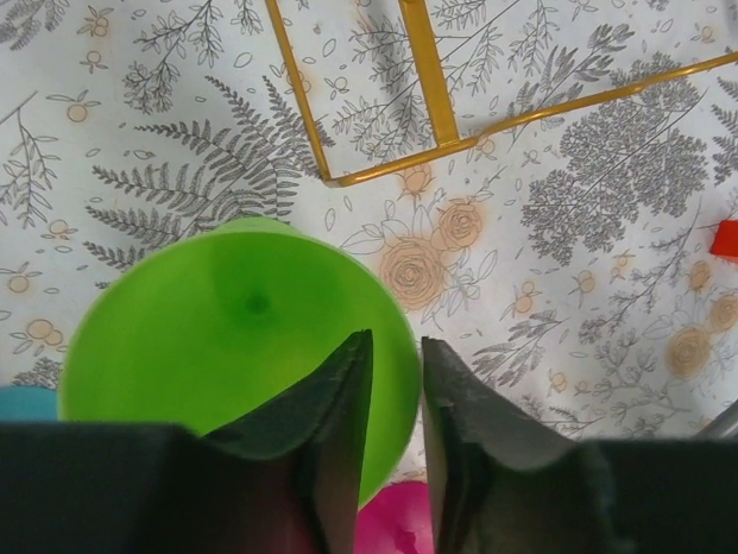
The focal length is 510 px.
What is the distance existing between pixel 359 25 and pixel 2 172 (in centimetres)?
19.1

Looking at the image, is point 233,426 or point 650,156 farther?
point 650,156

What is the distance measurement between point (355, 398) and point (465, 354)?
0.215 m

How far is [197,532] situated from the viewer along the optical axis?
34mm

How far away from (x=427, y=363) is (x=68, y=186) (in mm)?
223

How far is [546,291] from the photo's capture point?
323mm

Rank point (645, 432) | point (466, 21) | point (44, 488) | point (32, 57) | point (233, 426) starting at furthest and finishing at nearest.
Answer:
point (645, 432), point (466, 21), point (32, 57), point (233, 426), point (44, 488)

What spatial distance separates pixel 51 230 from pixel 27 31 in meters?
0.092

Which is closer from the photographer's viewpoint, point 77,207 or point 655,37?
point 77,207

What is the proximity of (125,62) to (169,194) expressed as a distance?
0.215 feet

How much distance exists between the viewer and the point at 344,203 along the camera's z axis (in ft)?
0.946

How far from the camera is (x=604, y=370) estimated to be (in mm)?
342

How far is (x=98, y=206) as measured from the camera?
26.3 centimetres

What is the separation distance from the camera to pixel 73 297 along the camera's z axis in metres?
0.267

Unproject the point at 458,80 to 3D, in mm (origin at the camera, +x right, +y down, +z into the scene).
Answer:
(52, -113, 291)

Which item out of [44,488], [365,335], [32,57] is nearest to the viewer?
[44,488]

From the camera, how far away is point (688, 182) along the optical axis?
33.4 cm

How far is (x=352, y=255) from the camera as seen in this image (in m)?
0.292

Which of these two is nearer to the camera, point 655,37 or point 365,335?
point 365,335

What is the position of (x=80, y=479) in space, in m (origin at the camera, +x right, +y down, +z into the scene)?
(-0.018, 0.013, 0.032)

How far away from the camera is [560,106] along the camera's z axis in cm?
28.6

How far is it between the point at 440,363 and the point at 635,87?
0.926ft

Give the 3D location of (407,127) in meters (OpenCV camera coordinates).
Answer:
(0.022, -0.084, 0.289)
